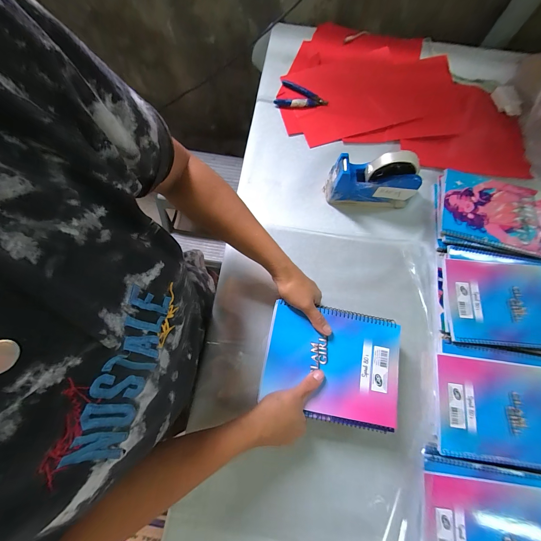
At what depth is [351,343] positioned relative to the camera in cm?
38.3

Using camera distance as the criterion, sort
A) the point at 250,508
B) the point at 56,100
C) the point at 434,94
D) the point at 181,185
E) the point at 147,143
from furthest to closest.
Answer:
the point at 434,94, the point at 250,508, the point at 181,185, the point at 147,143, the point at 56,100

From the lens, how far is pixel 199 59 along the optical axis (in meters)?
0.87

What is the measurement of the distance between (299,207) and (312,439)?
0.42m

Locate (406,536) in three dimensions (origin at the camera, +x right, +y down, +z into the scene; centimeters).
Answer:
(19.4, 38.0, 35.8)

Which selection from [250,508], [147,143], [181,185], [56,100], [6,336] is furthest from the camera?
[250,508]

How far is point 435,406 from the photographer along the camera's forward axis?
0.40 meters

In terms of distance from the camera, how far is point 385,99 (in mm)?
574

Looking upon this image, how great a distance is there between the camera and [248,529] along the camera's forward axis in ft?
1.19

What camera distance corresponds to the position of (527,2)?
0.60 meters

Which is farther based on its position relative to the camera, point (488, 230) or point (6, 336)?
point (488, 230)

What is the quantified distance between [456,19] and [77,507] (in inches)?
46.03

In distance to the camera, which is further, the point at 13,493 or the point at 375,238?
the point at 375,238

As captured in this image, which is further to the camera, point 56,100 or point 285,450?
point 285,450

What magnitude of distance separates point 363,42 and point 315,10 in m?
0.21

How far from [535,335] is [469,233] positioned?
203 mm

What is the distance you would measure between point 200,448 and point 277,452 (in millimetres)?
164

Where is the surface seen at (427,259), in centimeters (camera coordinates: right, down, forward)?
(30.1, -2.1, 48.2)

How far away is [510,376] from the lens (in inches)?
15.93

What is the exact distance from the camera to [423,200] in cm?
51.3

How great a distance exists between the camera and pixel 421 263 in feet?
1.58

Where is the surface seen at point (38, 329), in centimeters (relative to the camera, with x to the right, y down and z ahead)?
(-13.1, 3.3, 14.1)

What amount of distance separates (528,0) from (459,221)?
611mm
